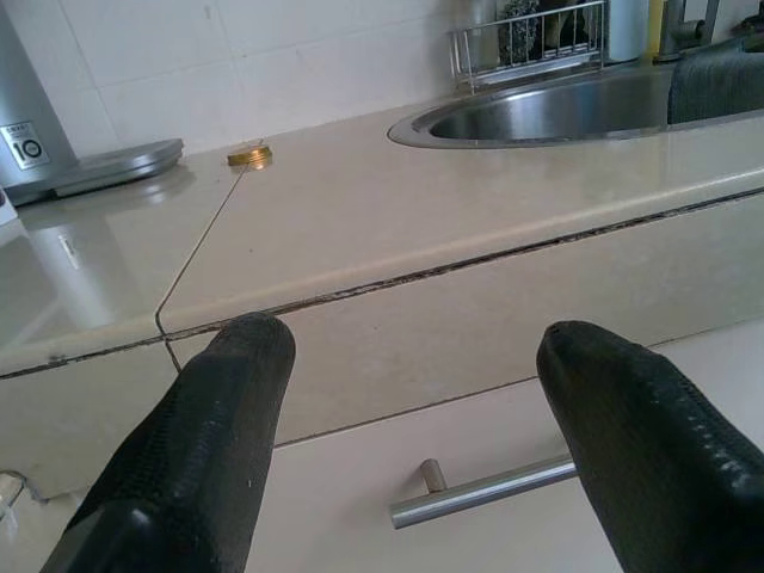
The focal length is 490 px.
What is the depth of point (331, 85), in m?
0.717
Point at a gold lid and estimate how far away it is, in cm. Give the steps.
Position in the image: (258, 155)
Opposite edges: (232, 165), (271, 151)
Size in pixels = √((271 - 232)² + (165 - 151)²) = 41 px
Physical size ≈ 4.6 cm
Distance = focal length · physical size / size in pixels = 490 · 4.6 / 41 = 55.0 cm
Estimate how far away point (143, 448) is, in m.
0.061
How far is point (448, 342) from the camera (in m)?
0.232
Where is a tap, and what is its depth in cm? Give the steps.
Position in the image: (681, 35)
Opposite edges: (662, 27), (711, 35)
Size in pixels = √((711 - 662)² + (35 - 27)²) = 50 px
Physical size ≈ 6.2 cm
Distance = focal length · physical size / size in pixels = 490 · 6.2 / 50 = 60.8 cm
